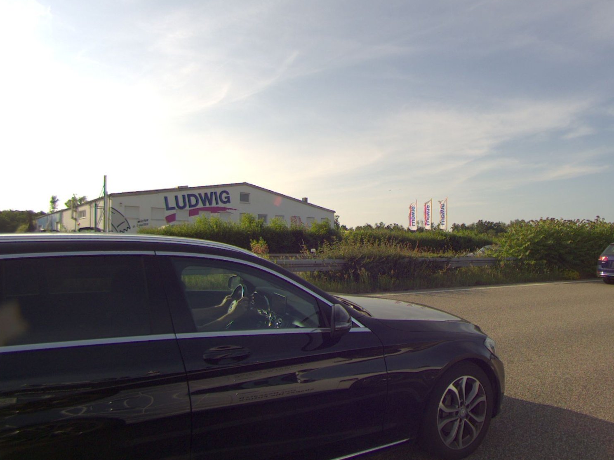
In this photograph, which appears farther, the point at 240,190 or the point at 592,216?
the point at 240,190

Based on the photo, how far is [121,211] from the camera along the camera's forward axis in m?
43.6

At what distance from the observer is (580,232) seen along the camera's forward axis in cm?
1658

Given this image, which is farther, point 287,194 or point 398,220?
point 287,194

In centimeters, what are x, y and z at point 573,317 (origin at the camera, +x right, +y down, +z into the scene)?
(484, 153, 699)

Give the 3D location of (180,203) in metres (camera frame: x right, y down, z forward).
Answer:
(-14.19, -2.90, 47.19)

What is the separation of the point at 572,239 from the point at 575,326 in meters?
10.9

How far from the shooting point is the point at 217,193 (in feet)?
164

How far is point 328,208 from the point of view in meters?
60.5

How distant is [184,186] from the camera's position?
4751cm

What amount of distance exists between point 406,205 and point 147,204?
3211 cm

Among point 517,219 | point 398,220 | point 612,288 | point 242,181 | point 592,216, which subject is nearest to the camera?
point 612,288

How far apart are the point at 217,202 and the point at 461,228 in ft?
92.9

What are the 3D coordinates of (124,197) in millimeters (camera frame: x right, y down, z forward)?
(-18737, -3280, 43711)

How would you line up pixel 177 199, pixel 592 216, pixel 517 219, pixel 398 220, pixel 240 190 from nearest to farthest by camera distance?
pixel 517 219, pixel 592 216, pixel 398 220, pixel 177 199, pixel 240 190

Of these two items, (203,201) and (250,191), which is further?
(250,191)

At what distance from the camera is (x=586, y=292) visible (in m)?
10.3

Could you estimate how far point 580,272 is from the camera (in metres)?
11.7

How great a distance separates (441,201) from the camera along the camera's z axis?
5069 centimetres

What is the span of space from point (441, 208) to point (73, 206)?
48632 mm

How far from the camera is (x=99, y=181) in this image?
18720 mm

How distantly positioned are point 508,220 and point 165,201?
127 feet

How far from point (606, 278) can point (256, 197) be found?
148ft
